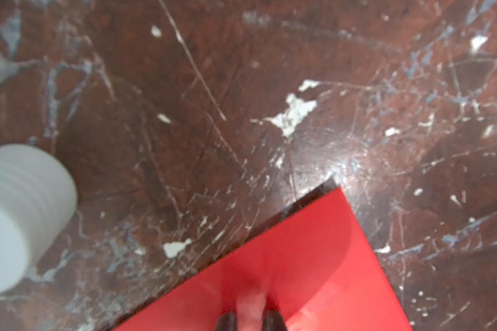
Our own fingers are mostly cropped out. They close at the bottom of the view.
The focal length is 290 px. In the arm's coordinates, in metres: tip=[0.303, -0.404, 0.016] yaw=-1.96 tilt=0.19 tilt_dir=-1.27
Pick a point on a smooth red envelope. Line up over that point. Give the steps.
Smooth red envelope: at (311, 267)
Spot straight below the gripper: (250, 325)
Offset right in the image ≈ 0.020 m
Offset up in the image ≈ 0.021 m
Image right, in the arm's axes = (cos(yaw), sin(yaw)) = (cos(-1.96), sin(-1.96)) = (-0.379, -0.925)
Image up, in the arm's axes = (-sin(yaw), cos(yaw)) = (0.925, -0.379)
Move = offset right * image right + offset up * image up = 0.020 * (-0.379, -0.925) + 0.021 * (0.925, -0.379) = (0.012, -0.026) m
Target = tip + move = (0.303, -0.404) + (0.012, -0.026) = (0.315, -0.430) m
Distance to move = sqrt(0.012^2 + (-0.026)^2) = 0.029 m
Lined up before moving (within 0.02 m)? 0.029 >= 0.02, so no
